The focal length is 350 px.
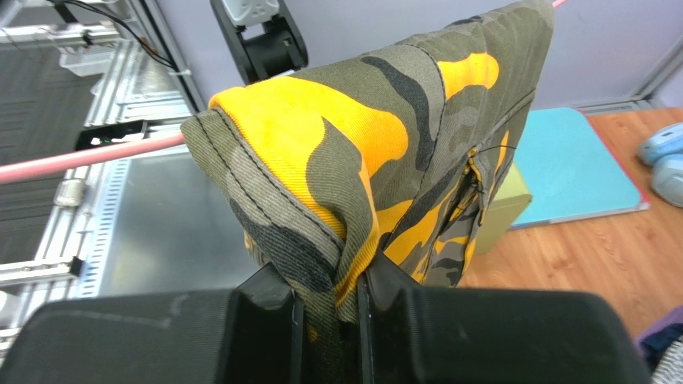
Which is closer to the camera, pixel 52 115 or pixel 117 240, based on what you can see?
pixel 117 240

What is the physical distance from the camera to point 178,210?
0.660m

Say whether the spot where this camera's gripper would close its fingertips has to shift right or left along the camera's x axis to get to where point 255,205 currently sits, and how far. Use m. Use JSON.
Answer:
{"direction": "left", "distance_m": 0.019}

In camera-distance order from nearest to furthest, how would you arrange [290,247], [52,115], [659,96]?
[290,247], [659,96], [52,115]

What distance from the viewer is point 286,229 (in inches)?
3.33

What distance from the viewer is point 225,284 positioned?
1.902 ft

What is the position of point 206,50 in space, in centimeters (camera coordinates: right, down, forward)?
(-22.7, -24.4, 59.5)

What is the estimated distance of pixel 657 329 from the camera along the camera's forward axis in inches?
16.73

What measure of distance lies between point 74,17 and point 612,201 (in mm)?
944

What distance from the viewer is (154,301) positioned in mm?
34

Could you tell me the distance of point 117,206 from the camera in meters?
0.666

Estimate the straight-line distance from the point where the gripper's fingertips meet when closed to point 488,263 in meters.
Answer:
0.522

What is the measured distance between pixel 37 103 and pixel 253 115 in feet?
8.684

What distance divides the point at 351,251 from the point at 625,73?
3.216 ft

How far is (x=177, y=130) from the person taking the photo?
772mm

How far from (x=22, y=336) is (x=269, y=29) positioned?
491 mm

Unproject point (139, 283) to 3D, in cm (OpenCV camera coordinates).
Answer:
(-33.8, 15.8, 58.3)

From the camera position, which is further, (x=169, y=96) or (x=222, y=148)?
(x=169, y=96)

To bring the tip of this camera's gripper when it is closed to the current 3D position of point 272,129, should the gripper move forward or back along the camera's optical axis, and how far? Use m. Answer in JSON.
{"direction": "back", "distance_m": 0.053}

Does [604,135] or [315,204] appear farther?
[604,135]

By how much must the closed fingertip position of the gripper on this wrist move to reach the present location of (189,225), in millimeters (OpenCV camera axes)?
(-276, 48, 492)

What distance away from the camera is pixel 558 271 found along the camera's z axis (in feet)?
1.892

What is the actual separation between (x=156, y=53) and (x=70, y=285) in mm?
422

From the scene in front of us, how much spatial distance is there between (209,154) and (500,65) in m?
0.156

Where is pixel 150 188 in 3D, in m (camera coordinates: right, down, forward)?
(-0.376, -0.006, 0.690)

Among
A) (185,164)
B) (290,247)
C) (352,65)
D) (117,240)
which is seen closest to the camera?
(290,247)

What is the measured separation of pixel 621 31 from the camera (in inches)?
26.57
